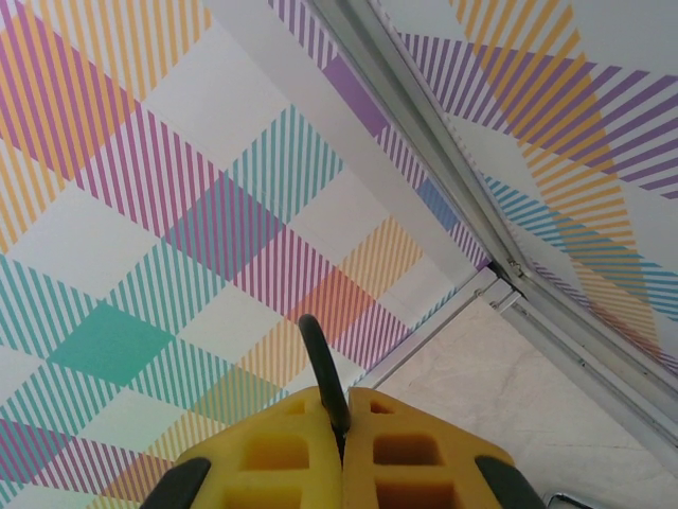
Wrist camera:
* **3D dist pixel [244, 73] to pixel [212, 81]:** 27 millimeters
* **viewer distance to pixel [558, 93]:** 230 millimeters
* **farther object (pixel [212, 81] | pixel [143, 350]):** Pixel [143, 350]
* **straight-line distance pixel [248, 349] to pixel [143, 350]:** 118 millimeters
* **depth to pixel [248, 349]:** 507 millimeters
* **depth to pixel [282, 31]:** 340 millimeters
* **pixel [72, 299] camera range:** 392 millimeters
